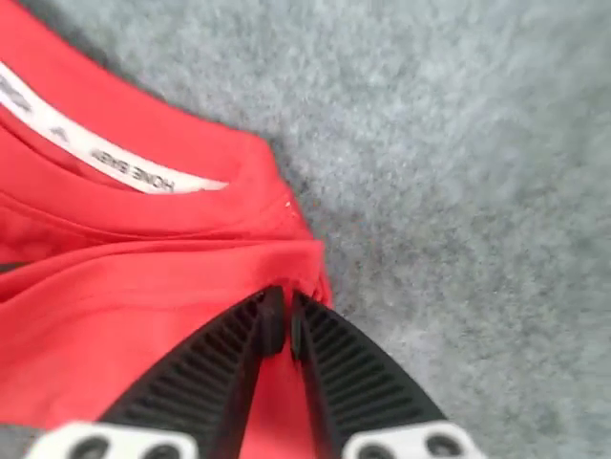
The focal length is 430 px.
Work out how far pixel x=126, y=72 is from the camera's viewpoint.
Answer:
Pixel x=126, y=72 sits about 13.5 cm away.
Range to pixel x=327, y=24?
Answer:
About 13.1 cm.
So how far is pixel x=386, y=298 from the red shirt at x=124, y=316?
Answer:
9.2 cm or so.
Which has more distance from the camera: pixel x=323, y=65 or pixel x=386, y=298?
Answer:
pixel x=386, y=298
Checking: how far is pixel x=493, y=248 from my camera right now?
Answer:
15.4 cm from the camera.
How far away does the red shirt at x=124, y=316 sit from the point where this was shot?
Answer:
It's roughly 14.8 cm from the lens.
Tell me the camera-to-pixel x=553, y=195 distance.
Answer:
Estimated at 14.8 cm.
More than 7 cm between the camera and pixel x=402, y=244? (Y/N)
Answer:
Y.
